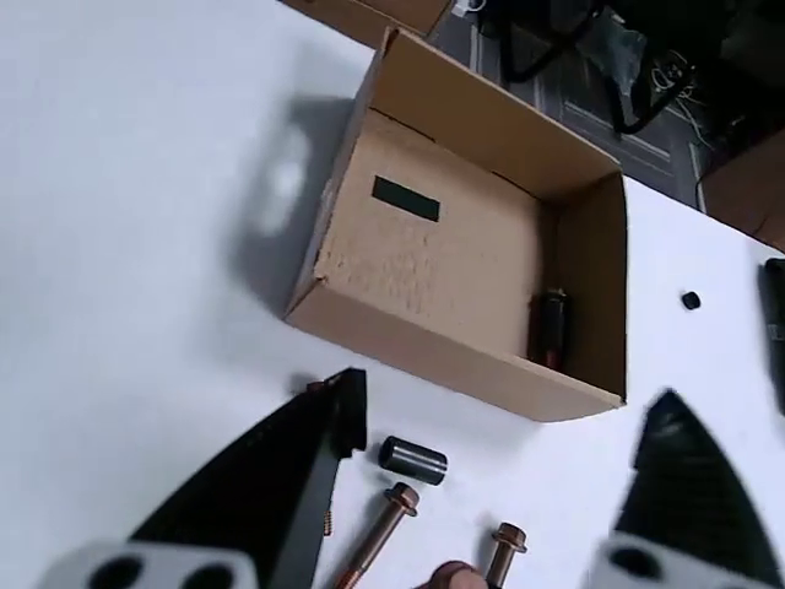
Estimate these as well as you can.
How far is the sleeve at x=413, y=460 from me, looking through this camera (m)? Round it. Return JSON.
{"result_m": 0.29}
